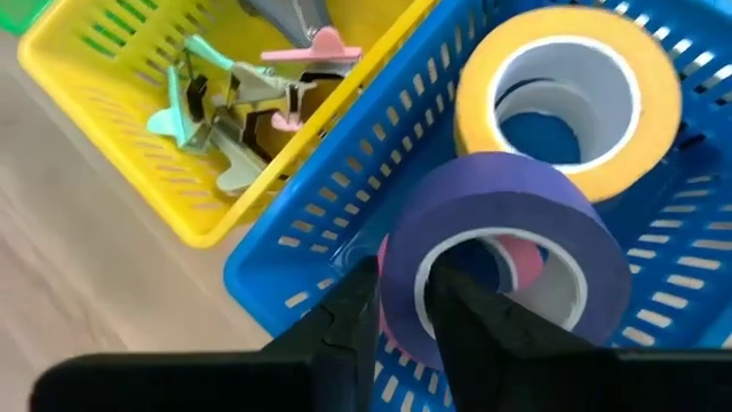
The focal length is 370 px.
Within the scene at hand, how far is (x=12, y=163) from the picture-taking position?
0.200m

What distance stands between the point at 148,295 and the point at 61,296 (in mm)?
50

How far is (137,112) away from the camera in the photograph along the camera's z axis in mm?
154

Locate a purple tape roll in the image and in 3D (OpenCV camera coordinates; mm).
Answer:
(516, 218), at (33, 3, 84)

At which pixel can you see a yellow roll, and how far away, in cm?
(549, 79), 12.0 cm

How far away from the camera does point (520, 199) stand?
0.271 ft

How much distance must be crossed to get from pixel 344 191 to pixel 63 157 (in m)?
0.170

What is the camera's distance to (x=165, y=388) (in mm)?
35

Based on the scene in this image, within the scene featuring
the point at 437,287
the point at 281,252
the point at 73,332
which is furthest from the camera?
the point at 73,332

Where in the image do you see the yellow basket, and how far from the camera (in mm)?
(138,172), 122 mm

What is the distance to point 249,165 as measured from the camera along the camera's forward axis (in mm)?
153

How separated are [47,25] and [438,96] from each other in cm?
14.7

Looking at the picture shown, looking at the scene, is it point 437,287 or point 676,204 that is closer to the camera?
point 437,287

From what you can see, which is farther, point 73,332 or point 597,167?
point 73,332

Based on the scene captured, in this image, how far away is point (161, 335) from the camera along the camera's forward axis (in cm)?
17.3

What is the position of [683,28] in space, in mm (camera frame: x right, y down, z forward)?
(87, -50, 103)

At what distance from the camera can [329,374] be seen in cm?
4.0

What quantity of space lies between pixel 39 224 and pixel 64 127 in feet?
0.175

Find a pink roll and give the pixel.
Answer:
(520,262)

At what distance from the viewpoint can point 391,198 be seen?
0.158m

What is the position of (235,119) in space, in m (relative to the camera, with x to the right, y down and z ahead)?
(-0.059, -0.037, 0.158)
